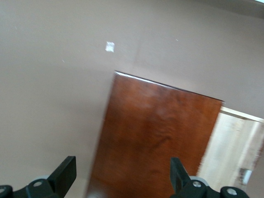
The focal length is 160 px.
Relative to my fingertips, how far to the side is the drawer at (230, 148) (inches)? Right: 12.0 in
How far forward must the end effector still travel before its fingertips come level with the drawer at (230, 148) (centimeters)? 30.8 cm
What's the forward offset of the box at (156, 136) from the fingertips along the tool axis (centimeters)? 20.5 cm
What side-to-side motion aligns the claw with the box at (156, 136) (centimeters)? Right: 6.4 cm
